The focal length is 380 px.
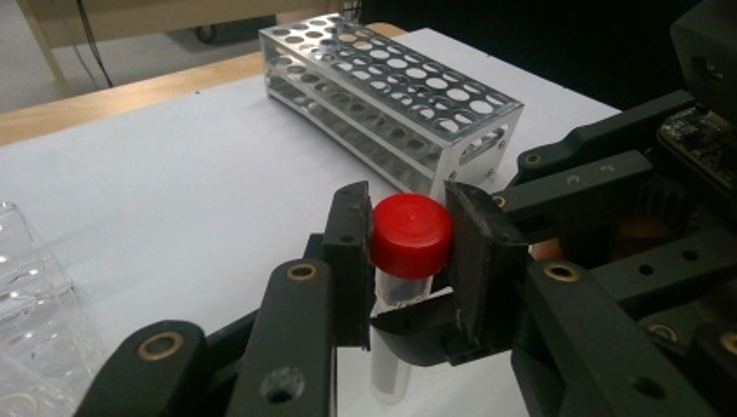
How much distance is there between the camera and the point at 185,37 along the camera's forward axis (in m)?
2.131

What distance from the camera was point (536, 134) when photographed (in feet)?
1.364

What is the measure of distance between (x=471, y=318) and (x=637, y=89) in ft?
3.417

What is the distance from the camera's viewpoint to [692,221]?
11.5 cm

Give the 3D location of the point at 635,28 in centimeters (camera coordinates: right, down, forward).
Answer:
(60.0, -40.0, 83.3)

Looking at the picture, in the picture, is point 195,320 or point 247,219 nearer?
point 195,320

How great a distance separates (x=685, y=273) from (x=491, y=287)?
68mm

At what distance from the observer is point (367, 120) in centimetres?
32.0

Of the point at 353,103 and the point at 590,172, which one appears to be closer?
the point at 590,172

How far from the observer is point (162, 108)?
0.389 m

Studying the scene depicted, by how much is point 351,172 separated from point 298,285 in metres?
0.277

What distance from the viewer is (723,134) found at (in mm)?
117

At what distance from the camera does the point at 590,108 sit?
1.545 feet

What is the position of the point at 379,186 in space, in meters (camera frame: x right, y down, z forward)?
(0.012, -0.018, 0.328)

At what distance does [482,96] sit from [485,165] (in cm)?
5.9

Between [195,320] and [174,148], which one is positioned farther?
[174,148]

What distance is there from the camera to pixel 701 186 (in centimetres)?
11.3
